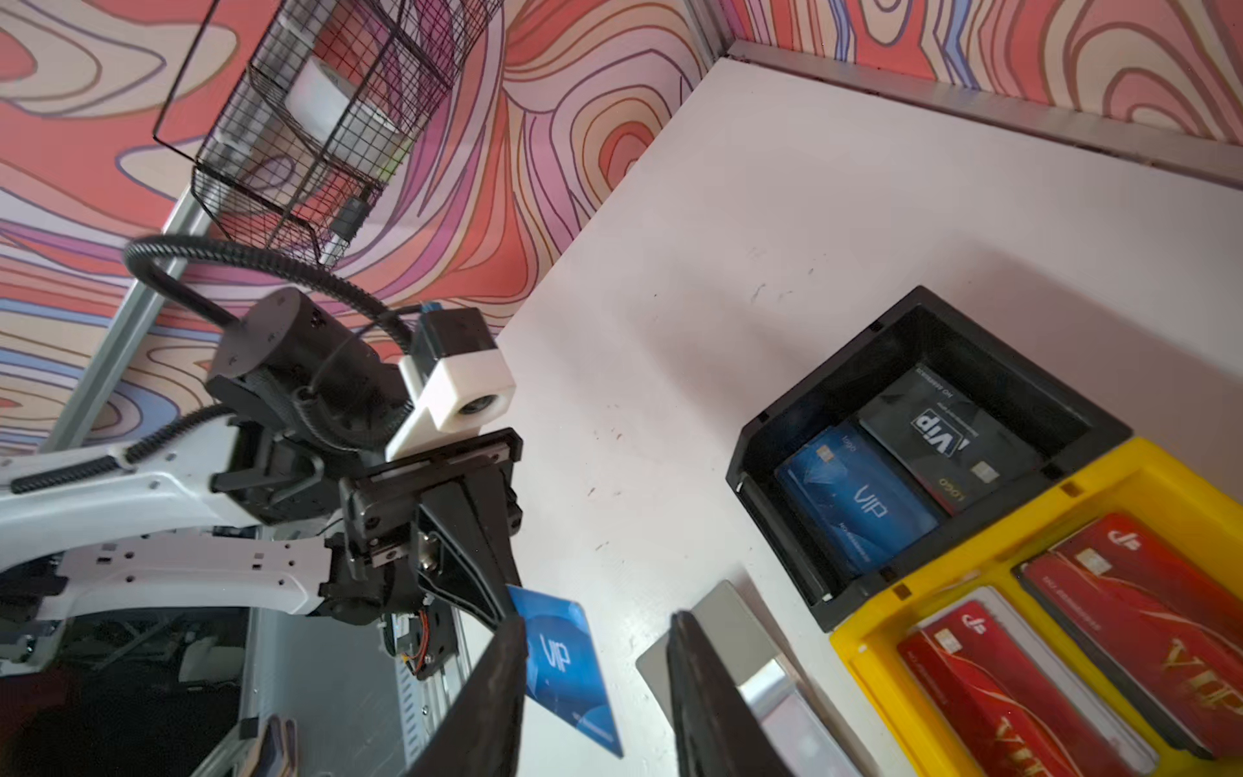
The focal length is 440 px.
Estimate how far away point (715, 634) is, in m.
0.34
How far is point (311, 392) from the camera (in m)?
0.24
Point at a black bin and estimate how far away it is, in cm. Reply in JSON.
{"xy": [921, 330], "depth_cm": 29.2}
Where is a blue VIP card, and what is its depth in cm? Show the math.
Position in the image: (839, 481)
Edges: (820, 527), (889, 469)
Apparent size = sqrt((889 - 820)**2 + (527 - 469)**2) = 90 px
Physical size ~ 6.1 cm
Distance from the camera = focal length * physical size / apparent size = 440 * 6.1 / 90 = 29.8 cm
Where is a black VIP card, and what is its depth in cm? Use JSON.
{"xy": [947, 441], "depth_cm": 28.7}
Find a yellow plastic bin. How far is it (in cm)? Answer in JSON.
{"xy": [977, 562], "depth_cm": 21.6}
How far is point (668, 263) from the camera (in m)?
0.53
